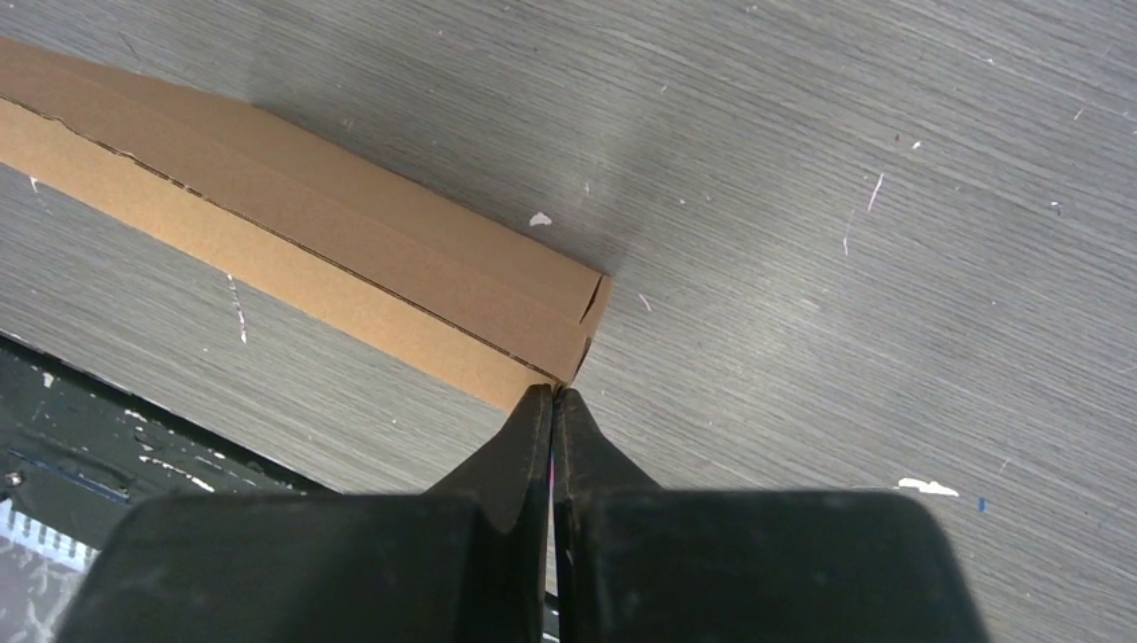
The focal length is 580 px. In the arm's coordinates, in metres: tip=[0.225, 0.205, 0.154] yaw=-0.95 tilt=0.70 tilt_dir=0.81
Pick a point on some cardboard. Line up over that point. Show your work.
Cardboard: at (207, 173)
Spot straight below the gripper: (598, 310)
Offset right in the picture ≈ -0.099 m
Offset up in the picture ≈ 0.059 m
Picture right, in the arm's axes = (cos(yaw), sin(yaw)) = (cos(-0.95), sin(-0.95)) = (0.582, -0.813)
Picture up, in the arm's axes = (-sin(yaw), cos(yaw)) = (0.813, 0.582)
Move = offset right × picture right + offset up × picture up = -0.099 × (0.582, -0.813) + 0.059 × (0.813, 0.582) = (-0.010, 0.115) m
Goal = tip + move = (0.225, 0.205) + (-0.010, 0.115) = (0.215, 0.320) m
Distance to move = √((-0.010)² + 0.115²) = 0.115 m
Lined up before moving (within 0.02 m)? 0.115 ≥ 0.02, so no
